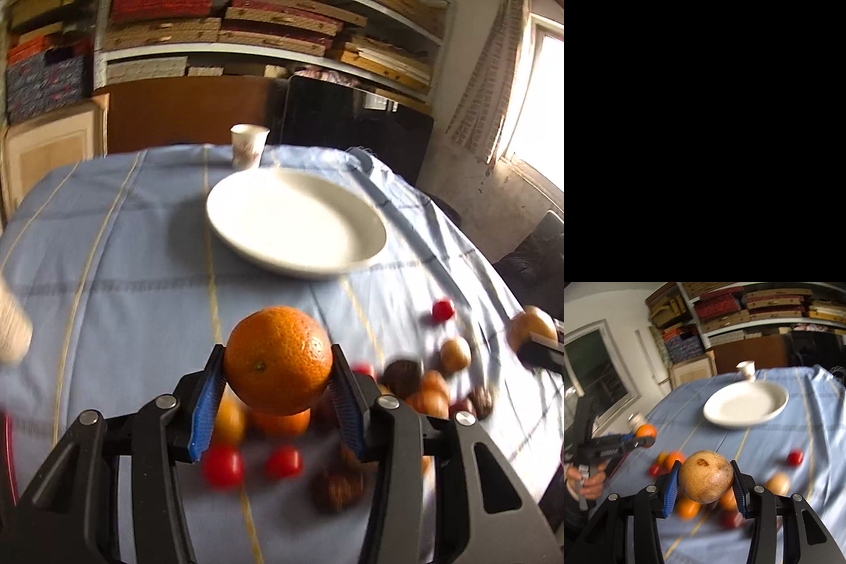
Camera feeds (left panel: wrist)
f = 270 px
- Does the white paper cup at (248,145) lie beyond 30 cm of the camera? Write 1 for yes and 0 for no.
- 1
- How far away does the white plate at (295,221) sit from the point where this was shot? Answer in centimetres.
- 38.8 cm, roughly.
- Check whether the distance from the camera to the blue tablecloth at (128,269) exceeds 50 cm. Write 1 for yes and 0 for no.
- 0
- Relative to the point at (383,449), how far back does the point at (205,500) sit? Answer in centimetres.
- The point at (205,500) is farther by 7.6 cm.
- distance from camera to the point at (317,334)? Answer in centimetres.
- 10.7 cm from the camera.
